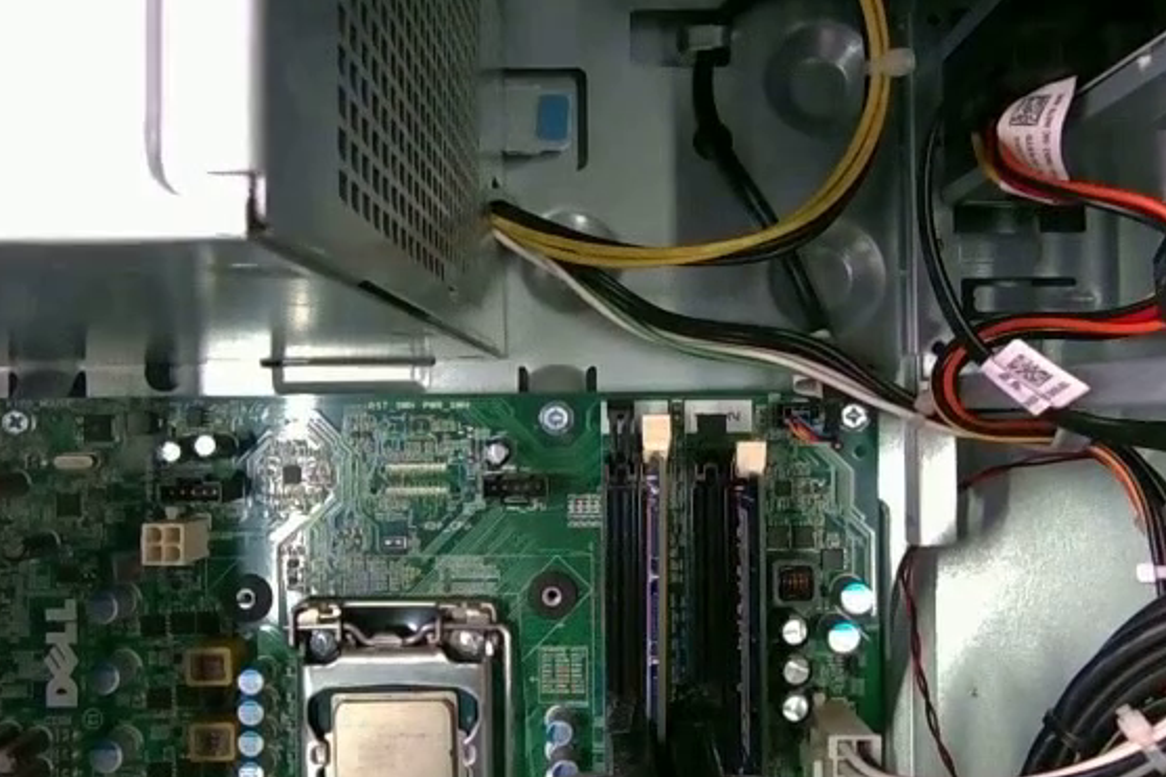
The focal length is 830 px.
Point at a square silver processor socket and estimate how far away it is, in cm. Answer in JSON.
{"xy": [392, 742], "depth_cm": 19.6}
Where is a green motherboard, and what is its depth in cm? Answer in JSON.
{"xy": [216, 608], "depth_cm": 20.2}
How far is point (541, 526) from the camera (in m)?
0.20
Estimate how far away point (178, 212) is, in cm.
6.2
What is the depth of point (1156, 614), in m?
0.15
